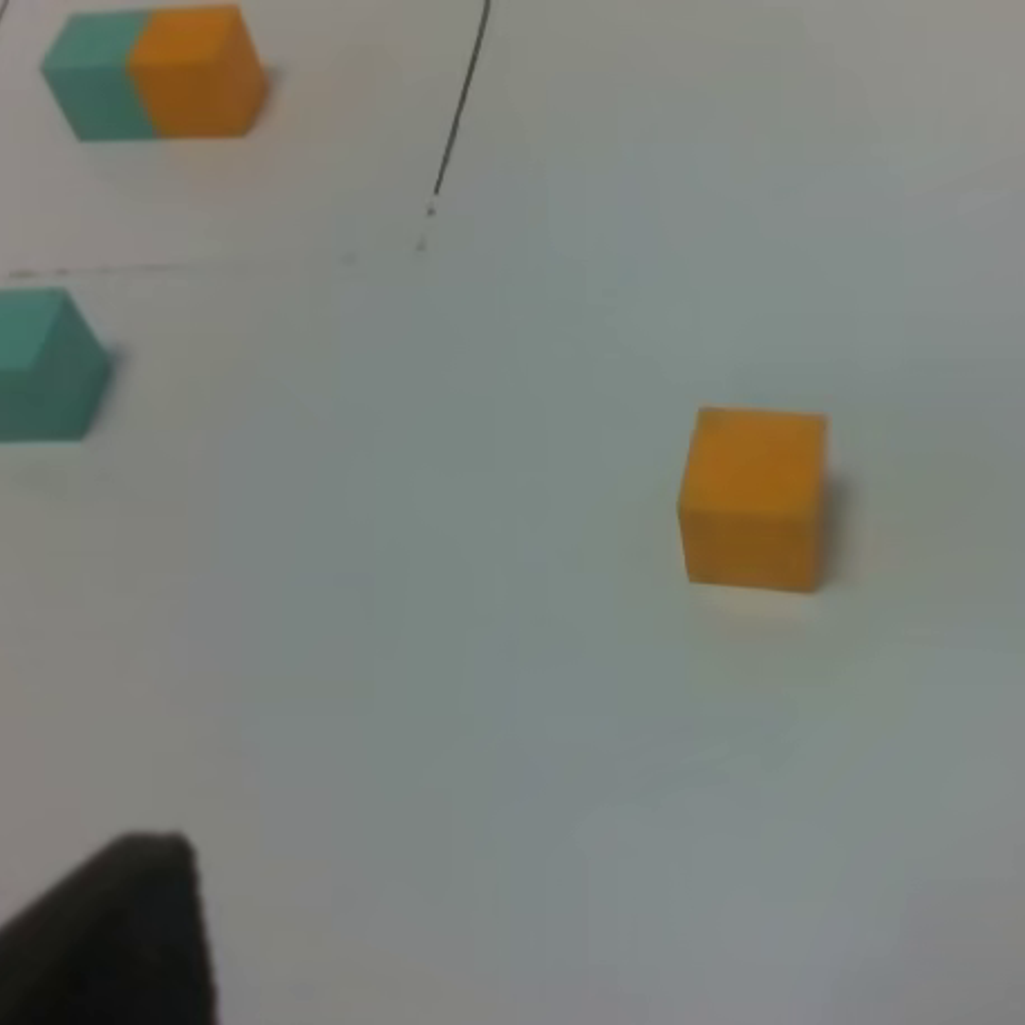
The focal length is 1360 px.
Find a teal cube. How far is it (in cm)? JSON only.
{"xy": [19, 363], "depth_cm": 47.2}
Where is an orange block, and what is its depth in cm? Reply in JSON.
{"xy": [748, 504], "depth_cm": 39.3}
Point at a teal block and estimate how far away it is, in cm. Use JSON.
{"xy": [88, 77], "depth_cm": 57.7}
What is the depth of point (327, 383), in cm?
49.8
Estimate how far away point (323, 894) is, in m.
0.38
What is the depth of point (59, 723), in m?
0.42
